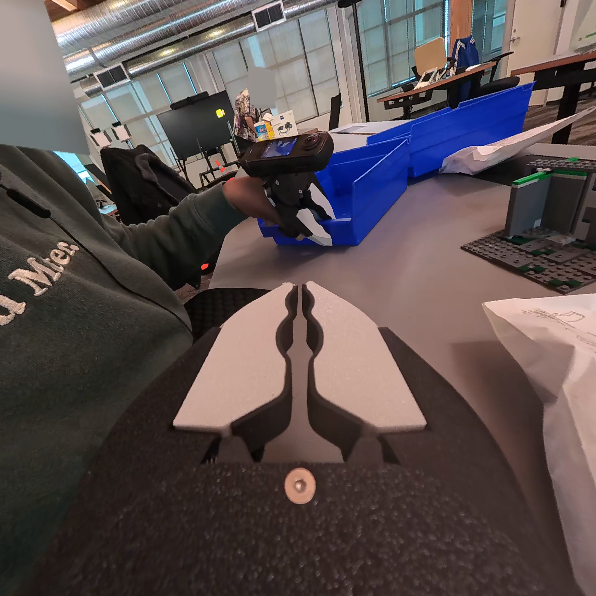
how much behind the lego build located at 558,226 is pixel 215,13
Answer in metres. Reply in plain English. 4.014 metres farther.
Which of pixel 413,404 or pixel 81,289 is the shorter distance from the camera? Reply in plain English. Closer: pixel 413,404
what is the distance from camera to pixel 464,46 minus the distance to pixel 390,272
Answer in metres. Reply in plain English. 2.643 metres behind.
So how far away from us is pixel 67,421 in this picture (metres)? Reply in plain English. 0.163 metres or so.
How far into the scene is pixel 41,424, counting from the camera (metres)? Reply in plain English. Pixel 41,424 sits about 0.152 metres away.
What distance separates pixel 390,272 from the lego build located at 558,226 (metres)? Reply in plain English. 0.188 metres
